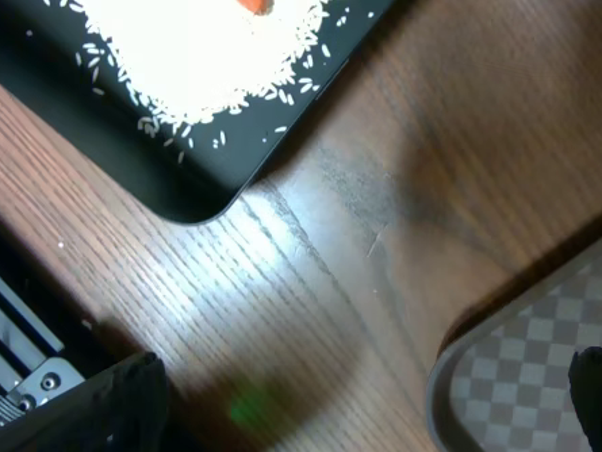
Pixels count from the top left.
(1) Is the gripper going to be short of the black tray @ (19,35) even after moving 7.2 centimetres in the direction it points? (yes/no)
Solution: yes
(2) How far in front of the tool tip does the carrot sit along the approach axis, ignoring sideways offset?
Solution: 15.1 centimetres
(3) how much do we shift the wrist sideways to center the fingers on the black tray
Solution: left by 17.3 centimetres
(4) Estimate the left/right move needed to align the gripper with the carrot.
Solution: left by 4.9 centimetres
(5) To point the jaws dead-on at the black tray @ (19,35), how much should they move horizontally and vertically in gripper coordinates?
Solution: left by 17.3 centimetres; up by 5.9 centimetres
